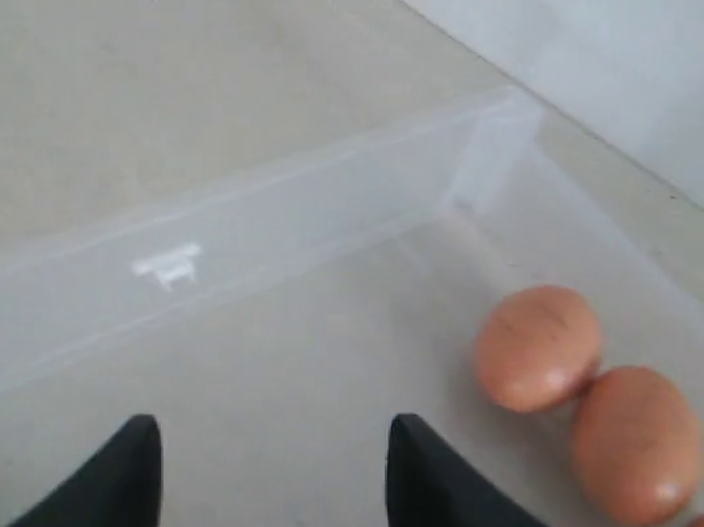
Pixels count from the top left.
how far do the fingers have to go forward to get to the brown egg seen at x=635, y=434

9.0 centimeters

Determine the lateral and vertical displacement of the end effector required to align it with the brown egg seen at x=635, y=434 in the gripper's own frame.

12.3 centimeters to the right / 5.4 centimeters down

